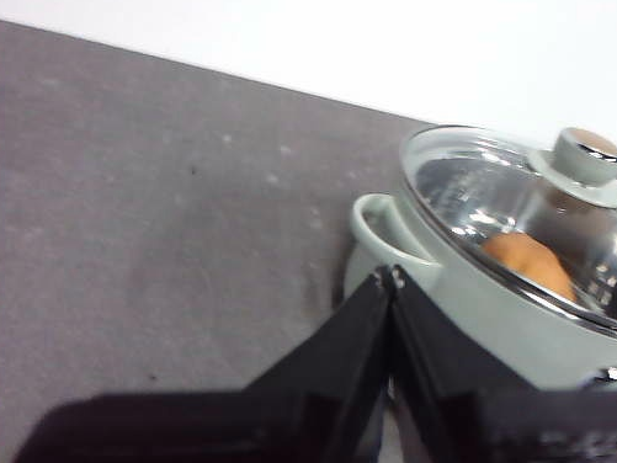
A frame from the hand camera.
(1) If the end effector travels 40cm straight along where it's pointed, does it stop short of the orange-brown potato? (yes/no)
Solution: No.
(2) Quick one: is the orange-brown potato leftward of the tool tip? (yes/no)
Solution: No.
